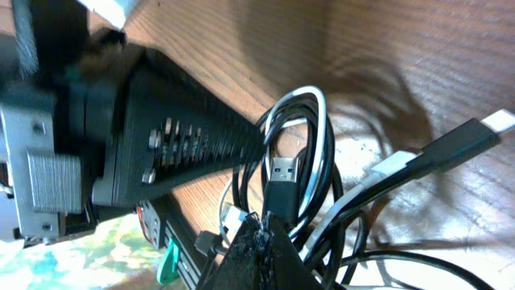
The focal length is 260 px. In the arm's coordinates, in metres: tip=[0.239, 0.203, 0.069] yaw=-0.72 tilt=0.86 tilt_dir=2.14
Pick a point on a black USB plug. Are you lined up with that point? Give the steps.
Black USB plug: pixel (281, 174)
Going straight down, the gripper lands at: (288, 222)
Error right in the picture: about -0.012 m
Error up in the picture: about 0.016 m
Picture right, in the arm's axes = (cos(yaw), sin(yaw)) = (cos(-0.72), sin(-0.72)) = (0.752, -0.659)
Picture up, in the arm's axes = (-sin(yaw), cos(yaw)) = (0.659, 0.752)
Move = error right * picture right + error up * picture up = -0.012 * (0.752, -0.659) + 0.016 * (0.659, 0.752) = (0.002, 0.020) m
Target = tip + move = (0.239, 0.203) + (0.002, 0.020) = (0.241, 0.223) m
Distance to move = sqrt(0.002^2 + 0.020^2) = 0.02010 m
Lined up (within 0.02 m)? 0.02010 >= 0.02, so no
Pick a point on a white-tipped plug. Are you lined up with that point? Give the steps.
White-tipped plug: pixel (498, 122)
Going straight down, the gripper lands at: (288, 222)
Error right in the picture: about 0.052 m
Error up in the picture: about 0.042 m
Picture right, in the arm's axes = (cos(yaw), sin(yaw)) = (cos(-0.72), sin(-0.72)) = (0.752, -0.659)
Picture up, in the arm's axes = (-sin(yaw), cos(yaw)) = (0.659, 0.752)
Move = error right * picture right + error up * picture up = 0.052 * (0.752, -0.659) + 0.042 * (0.659, 0.752) = (0.067, -0.003) m
Target = tip + move = (0.239, 0.203) + (0.067, -0.003) = (0.306, 0.200) m
Distance to move = sqrt(0.067^2 + (-0.003)^2) = 0.067 m
Lined up (within 0.02 m)? 0.067 >= 0.02, so no
